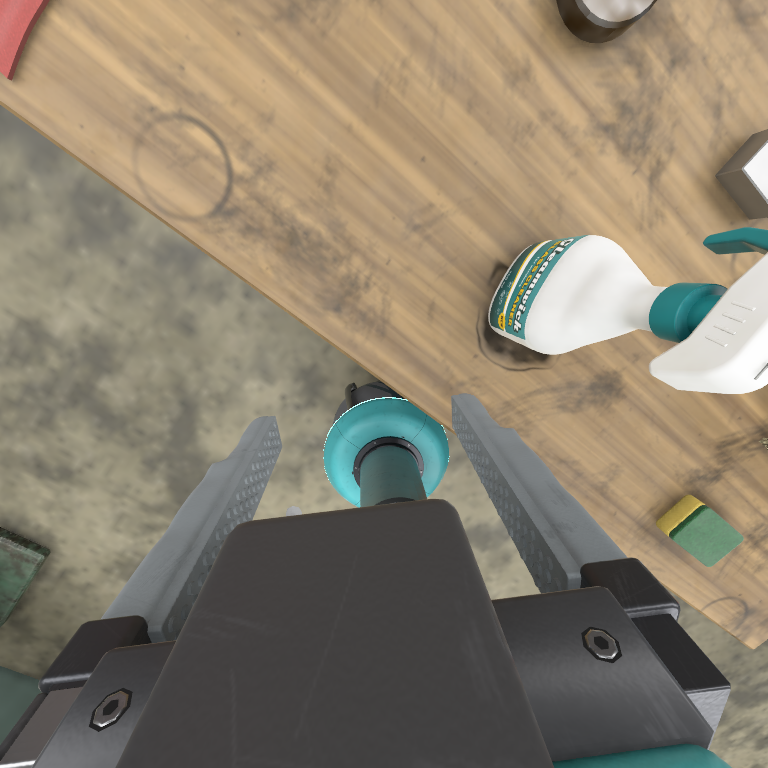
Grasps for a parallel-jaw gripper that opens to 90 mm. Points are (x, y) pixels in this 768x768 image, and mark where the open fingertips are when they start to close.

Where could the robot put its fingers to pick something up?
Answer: [[670, 546], [716, 506]]

